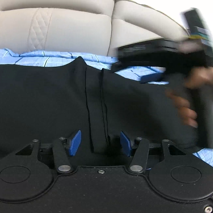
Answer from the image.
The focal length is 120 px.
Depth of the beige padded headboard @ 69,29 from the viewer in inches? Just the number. 18
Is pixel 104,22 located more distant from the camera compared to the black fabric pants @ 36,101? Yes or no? yes
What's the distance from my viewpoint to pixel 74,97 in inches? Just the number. 8
